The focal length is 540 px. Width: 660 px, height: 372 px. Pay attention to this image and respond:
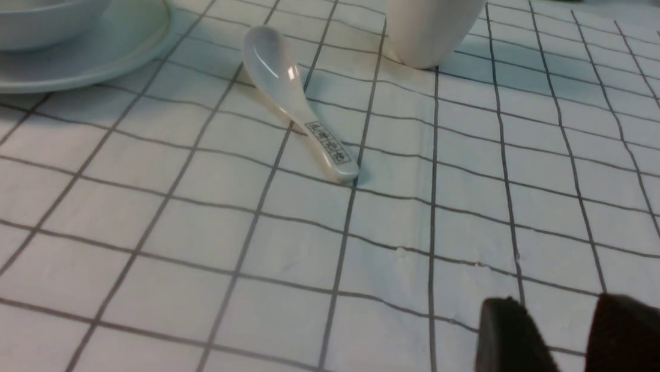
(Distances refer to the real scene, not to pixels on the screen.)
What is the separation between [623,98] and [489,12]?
0.509 ft

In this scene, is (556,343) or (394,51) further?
(394,51)

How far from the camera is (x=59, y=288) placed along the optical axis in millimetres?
242

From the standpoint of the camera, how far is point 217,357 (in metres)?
0.228

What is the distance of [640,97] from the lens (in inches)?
17.50

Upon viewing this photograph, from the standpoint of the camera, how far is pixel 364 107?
376 millimetres

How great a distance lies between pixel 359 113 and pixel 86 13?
0.176 meters

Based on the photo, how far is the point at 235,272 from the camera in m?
0.261

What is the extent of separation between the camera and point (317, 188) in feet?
1.020

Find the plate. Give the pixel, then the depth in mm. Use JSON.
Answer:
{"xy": [84, 47], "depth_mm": 357}

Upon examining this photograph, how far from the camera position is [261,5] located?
0.463 metres

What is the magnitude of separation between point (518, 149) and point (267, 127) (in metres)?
0.169

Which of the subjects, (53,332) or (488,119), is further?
(488,119)

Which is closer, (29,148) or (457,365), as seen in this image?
(457,365)

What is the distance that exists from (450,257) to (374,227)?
0.145 ft

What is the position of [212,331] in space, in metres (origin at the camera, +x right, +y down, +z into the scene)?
(-0.051, 0.063, 0.237)

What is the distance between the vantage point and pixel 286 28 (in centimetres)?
44.2

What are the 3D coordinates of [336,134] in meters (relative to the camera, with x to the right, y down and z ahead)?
(0.004, -0.033, 0.350)
